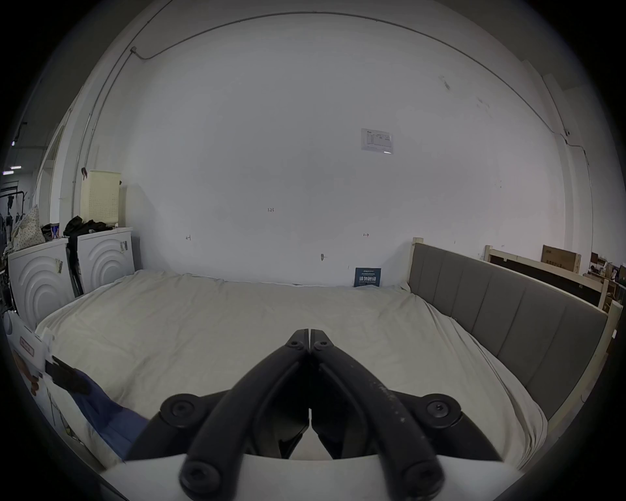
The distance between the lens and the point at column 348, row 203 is 111.3 cm.
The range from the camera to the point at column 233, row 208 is 112.9 cm.
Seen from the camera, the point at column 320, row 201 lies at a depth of 111.5 cm.
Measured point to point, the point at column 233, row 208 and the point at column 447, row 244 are 153.2 cm apart.
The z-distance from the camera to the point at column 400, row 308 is 79.6 cm.
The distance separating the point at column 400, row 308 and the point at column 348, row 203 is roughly 68.3 cm.
